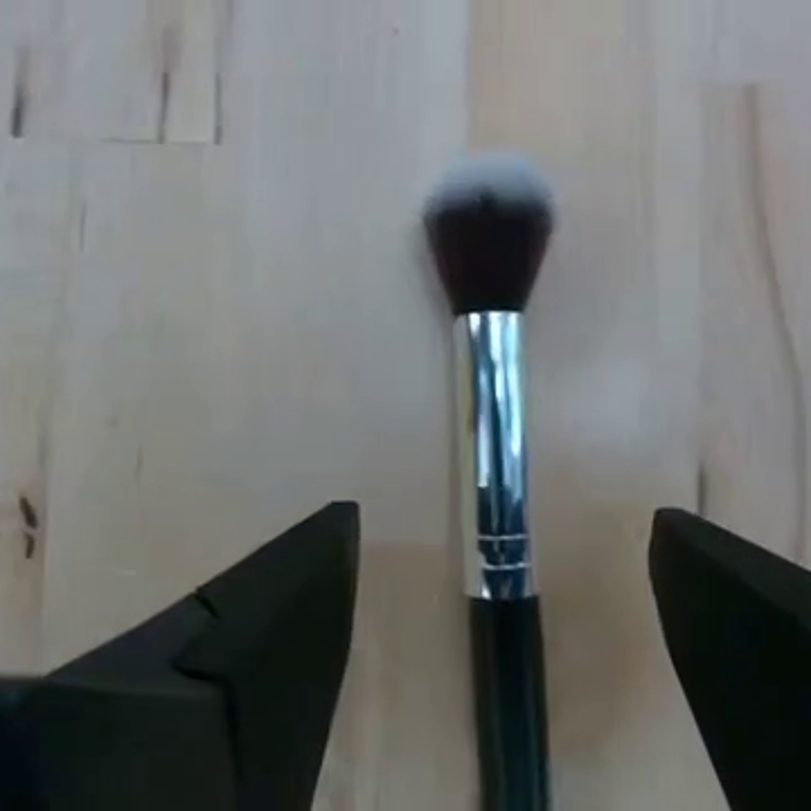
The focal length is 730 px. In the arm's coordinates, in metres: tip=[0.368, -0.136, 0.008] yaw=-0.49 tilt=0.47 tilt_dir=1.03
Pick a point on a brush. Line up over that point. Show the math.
Brush: pixel (489, 203)
Where the gripper would land: (498, 528)
Error right in the picture: about -0.001 m
Error up in the picture: about 0.056 m
Picture right, in the arm's axes = (cos(yaw), sin(yaw)) = (cos(-0.49), sin(-0.49)) = (0.882, -0.471)
Picture up, in the arm's axes = (-sin(yaw), cos(yaw)) = (0.471, 0.882)
Move = error right * picture right + error up * picture up = -0.001 * (0.882, -0.471) + 0.056 * (0.471, 0.882) = (0.025, 0.050) m
Target = tip + move = (0.368, -0.136) + (0.025, 0.050) = (0.393, -0.086) m
Distance to move = sqrt(0.025^2 + 0.050^2) = 0.056 m
Lined up already (within 0.02 m)? 0.056 >= 0.02, so no
